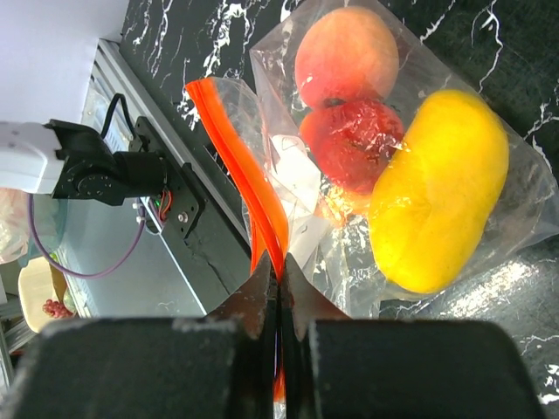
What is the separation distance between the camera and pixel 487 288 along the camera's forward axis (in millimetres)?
234

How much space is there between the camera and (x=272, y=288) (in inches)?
4.05

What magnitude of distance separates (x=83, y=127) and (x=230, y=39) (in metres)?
0.199

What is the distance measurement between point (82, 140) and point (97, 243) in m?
0.371

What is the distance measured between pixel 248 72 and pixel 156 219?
272 millimetres

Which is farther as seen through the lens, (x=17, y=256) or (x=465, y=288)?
(x=17, y=256)

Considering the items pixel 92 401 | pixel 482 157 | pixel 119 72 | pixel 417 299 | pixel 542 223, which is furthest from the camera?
pixel 119 72

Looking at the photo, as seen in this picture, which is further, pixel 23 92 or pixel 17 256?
pixel 17 256

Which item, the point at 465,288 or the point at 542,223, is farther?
the point at 465,288

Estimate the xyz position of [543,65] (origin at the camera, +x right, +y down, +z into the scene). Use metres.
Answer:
(0.156, -0.089, 0.203)

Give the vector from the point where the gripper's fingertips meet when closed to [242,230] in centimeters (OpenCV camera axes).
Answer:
(-4.6, 0.0, 25.7)

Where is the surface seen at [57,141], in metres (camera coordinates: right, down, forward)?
(-0.237, -0.075, 0.356)

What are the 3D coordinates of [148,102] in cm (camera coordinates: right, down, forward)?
(-20.2, -16.6, 50.9)

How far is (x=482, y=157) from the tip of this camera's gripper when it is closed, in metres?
0.120

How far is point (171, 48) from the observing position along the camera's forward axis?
45.7cm

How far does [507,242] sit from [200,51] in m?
0.384

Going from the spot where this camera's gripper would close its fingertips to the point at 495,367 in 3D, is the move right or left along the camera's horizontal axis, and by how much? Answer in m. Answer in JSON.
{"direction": "right", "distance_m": 0.021}

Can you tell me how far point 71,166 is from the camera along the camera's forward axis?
1.169 feet

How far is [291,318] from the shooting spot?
0.260ft

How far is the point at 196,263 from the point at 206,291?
0.039m

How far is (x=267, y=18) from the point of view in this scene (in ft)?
1.121

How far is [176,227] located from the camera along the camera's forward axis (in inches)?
18.53

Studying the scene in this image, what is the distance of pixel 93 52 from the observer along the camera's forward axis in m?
0.617

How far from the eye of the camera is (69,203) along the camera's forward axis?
2.552 feet

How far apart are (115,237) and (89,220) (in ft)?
0.415

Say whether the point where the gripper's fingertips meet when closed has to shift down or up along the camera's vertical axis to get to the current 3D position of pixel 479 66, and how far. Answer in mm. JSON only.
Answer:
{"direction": "up", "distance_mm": 117}

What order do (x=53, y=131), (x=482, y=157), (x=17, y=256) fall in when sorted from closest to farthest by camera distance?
(x=482, y=157), (x=53, y=131), (x=17, y=256)
